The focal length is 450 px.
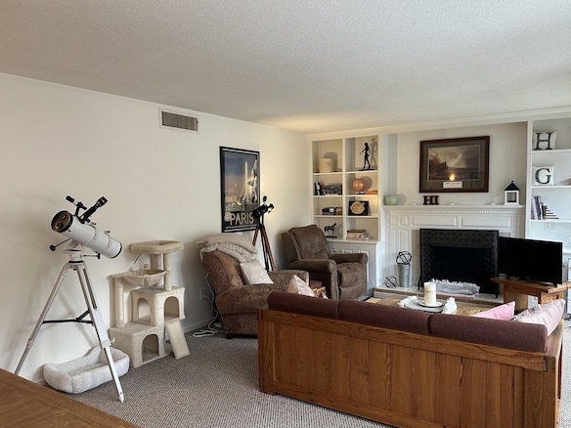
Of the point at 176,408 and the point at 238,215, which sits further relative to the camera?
the point at 238,215

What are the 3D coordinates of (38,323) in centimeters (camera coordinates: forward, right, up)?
(321, -175, -78)

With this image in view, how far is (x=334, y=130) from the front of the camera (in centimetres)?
641

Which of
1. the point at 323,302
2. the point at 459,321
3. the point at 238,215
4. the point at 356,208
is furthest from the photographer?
the point at 356,208

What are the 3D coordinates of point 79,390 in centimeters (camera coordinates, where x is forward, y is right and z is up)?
(330, -151, -129)

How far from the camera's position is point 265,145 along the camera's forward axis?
5931mm

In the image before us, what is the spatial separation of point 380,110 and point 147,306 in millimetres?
3209

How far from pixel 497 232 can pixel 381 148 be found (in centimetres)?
191

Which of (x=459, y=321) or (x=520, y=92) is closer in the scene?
(x=459, y=321)

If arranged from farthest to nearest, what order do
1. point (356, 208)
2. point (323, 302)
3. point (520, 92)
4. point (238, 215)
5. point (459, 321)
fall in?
point (356, 208), point (238, 215), point (520, 92), point (323, 302), point (459, 321)

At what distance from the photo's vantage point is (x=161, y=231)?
4.56 metres

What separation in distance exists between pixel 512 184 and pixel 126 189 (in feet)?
15.1

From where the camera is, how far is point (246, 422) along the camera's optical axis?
9.39 feet

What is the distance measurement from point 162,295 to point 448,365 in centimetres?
252

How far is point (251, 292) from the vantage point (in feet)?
14.3

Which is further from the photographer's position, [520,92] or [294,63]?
[520,92]

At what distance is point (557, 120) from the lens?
211 inches

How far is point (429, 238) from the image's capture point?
618 cm

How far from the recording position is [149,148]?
441cm

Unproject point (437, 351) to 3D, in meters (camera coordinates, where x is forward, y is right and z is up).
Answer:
(2.52, 0.87, -0.78)

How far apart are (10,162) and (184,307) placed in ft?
7.28

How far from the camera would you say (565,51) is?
9.64ft

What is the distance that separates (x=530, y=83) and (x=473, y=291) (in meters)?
2.83
